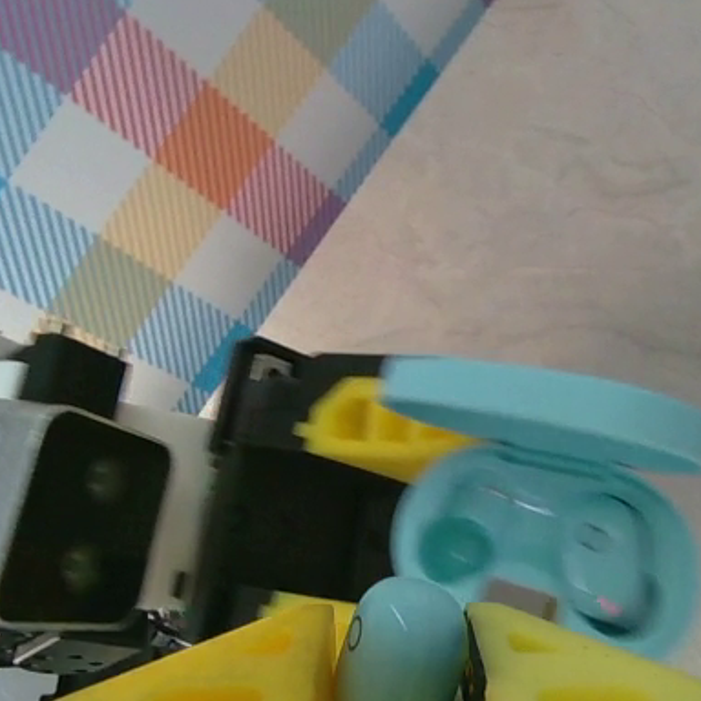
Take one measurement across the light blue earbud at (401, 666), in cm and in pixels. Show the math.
Actual size ≈ 1.4 cm
Opposite edges: (342, 652), (459, 681)
Apparent size = √((459 - 342)² + (681 - 652)²) = 121 px
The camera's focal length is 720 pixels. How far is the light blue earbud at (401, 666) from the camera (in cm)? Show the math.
Depth = focal length × actual size / apparent size = 720 × 1.4 / 121 = 8.3 cm
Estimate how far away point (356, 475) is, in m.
0.209
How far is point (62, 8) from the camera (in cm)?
57.3
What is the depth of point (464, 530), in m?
0.145
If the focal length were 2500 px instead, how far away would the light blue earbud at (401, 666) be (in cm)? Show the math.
Depth = focal length × actual size / apparent size = 2500 × 1.4 / 121 = 28.9 cm
